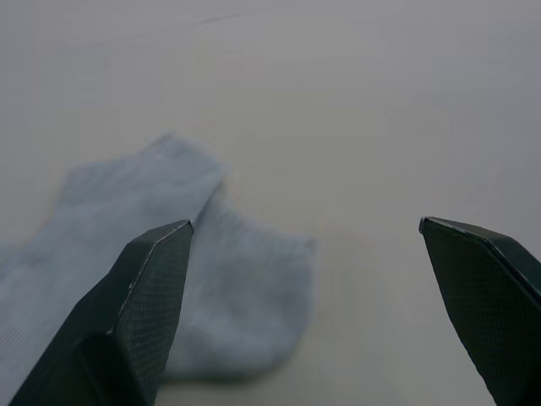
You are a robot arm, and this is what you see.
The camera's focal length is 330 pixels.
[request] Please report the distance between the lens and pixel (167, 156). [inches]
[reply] approx. 7.9 inches
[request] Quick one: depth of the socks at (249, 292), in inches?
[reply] approx. 5.2 inches
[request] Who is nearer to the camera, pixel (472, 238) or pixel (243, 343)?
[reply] pixel (472, 238)
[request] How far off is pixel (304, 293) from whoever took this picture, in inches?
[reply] approx. 5.0 inches
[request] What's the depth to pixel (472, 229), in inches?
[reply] approx. 3.1 inches
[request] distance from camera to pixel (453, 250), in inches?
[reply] approx. 3.2 inches
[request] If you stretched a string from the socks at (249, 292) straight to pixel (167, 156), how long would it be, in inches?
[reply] approx. 4.2 inches
